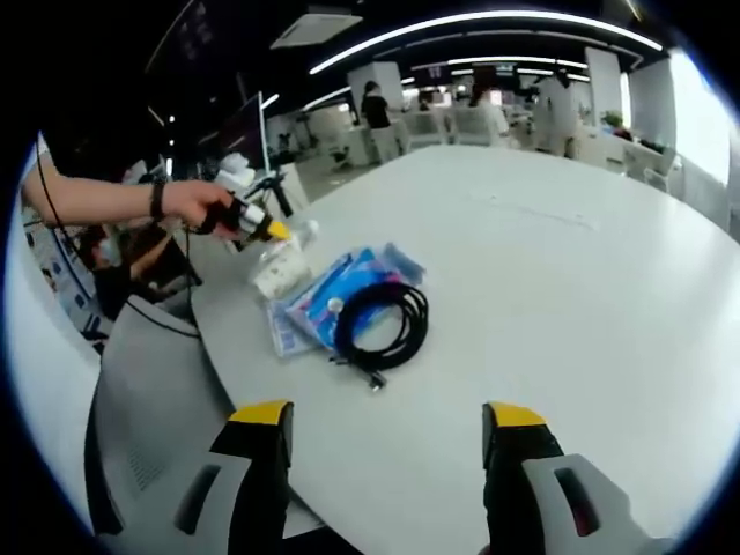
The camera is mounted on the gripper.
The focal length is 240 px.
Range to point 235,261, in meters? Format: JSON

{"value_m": 0.545}

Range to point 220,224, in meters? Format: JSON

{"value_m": 0.354}

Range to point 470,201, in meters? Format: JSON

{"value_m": 0.482}

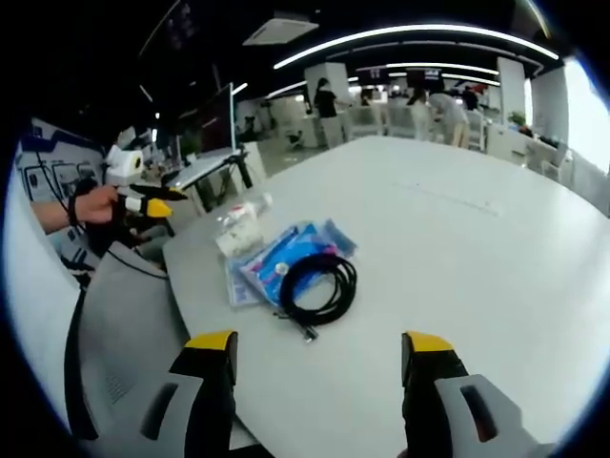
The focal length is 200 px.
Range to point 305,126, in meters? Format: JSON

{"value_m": 3.792}

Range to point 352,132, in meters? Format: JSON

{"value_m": 2.620}

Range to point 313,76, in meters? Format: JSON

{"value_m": 3.467}

